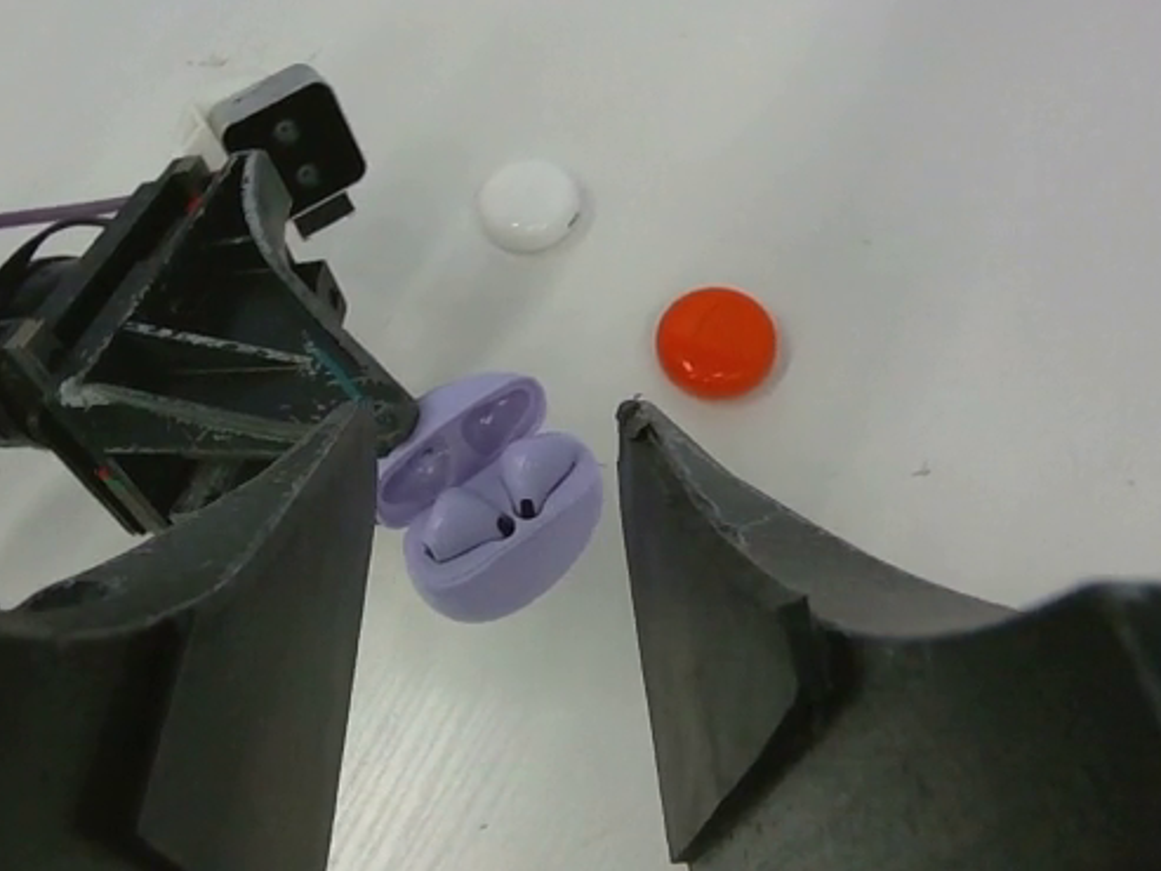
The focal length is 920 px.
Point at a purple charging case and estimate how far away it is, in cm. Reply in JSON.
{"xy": [479, 415], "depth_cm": 20.2}
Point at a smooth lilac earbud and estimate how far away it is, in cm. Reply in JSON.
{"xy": [465, 521], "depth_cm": 19.3}
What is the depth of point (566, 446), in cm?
20.3
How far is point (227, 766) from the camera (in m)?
0.069
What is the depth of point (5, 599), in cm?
39.3
